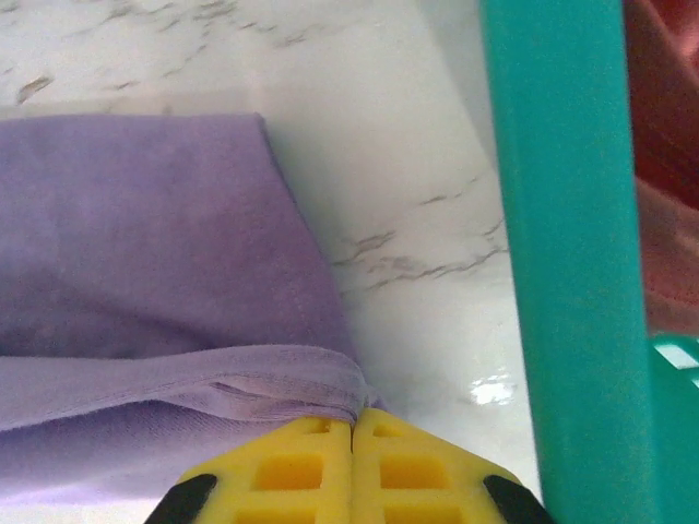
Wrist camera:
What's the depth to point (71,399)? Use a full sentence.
Relative to the camera, point (71,399) sits at a depth of 11.4 cm.
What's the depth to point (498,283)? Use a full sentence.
Relative to the camera, point (498,283) sits at a depth of 15.3 cm.
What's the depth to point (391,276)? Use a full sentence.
Relative to the camera, point (391,276) sits at a depth of 15.5 cm.
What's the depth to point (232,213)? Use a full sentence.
Relative to the camera, point (232,213) sits at a depth of 14.1 cm.
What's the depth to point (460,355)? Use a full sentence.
Relative to the camera, point (460,355) sits at a depth of 15.9 cm.
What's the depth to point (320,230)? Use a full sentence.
Relative to the camera, point (320,230) sits at a depth of 15.3 cm.
